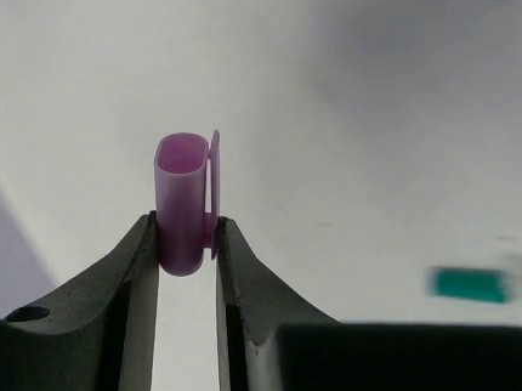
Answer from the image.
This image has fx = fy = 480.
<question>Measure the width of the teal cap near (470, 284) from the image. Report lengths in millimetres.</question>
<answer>14 millimetres</answer>
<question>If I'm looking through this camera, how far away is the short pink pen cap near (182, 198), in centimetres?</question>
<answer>12.8 centimetres</answer>
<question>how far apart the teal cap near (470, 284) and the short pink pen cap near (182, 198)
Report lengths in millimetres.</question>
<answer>150 millimetres</answer>
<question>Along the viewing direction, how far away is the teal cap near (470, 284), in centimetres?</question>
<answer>20.6 centimetres</answer>
